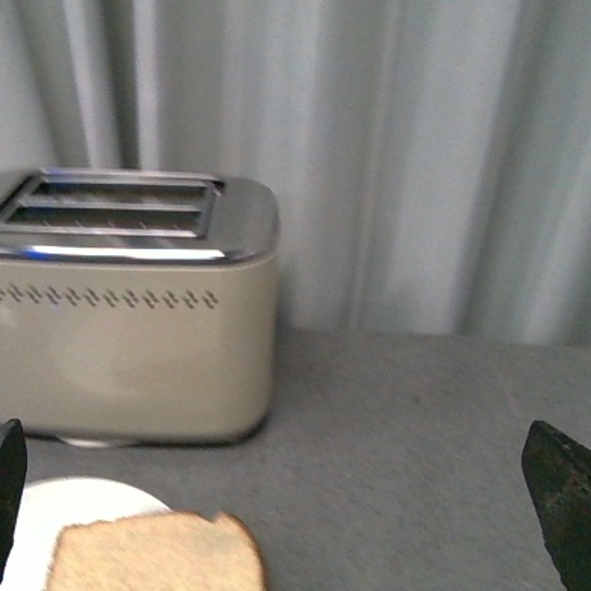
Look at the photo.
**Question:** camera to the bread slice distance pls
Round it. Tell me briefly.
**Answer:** Roughly 14 inches.

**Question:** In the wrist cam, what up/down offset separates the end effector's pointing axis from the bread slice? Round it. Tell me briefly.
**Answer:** Should be 10 inches down.

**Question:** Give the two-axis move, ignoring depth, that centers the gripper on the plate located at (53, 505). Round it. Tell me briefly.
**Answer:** Just 5 inches to the left and 11 inches down.

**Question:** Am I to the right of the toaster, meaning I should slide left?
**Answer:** yep

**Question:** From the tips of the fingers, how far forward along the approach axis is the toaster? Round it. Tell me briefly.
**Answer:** 11 inches ahead.

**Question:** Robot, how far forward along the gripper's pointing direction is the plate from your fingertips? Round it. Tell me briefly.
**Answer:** The plate is 9 inches ahead.

